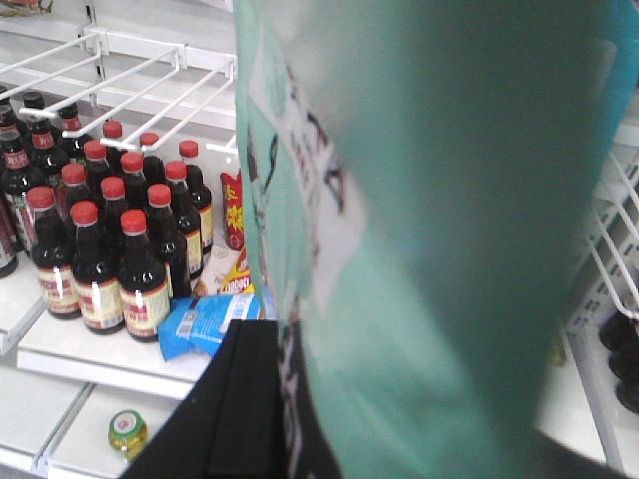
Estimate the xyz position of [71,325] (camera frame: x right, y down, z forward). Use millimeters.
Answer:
(-373, 143, 744)

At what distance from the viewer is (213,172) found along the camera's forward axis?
2.866 ft

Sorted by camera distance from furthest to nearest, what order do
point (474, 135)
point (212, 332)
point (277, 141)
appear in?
1. point (212, 332)
2. point (277, 141)
3. point (474, 135)

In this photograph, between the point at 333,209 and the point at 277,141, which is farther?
the point at 277,141

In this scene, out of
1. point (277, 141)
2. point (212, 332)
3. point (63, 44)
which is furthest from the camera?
point (63, 44)

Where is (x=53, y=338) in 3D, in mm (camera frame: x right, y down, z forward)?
(-389, 158, 724)

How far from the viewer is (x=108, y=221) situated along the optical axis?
2.245 feet

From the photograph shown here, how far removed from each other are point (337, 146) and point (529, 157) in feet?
0.08

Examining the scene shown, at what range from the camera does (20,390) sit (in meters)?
0.85

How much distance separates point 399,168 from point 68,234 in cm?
73.2

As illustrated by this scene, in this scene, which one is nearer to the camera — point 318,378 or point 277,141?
point 318,378

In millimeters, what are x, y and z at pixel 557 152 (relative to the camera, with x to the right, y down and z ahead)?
(50, -17, 106)

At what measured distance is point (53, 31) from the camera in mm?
757

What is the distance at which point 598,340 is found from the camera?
916mm

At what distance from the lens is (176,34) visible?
745 millimetres

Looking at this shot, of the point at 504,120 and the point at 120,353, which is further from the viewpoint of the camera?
the point at 120,353

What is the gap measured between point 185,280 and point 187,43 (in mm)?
362

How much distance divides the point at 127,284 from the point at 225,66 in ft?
1.14

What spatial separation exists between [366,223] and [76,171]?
2.374 feet

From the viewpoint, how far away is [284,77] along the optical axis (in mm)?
95

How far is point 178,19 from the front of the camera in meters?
0.73

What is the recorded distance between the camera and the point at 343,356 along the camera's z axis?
70mm

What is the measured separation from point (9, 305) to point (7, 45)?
0.43 m
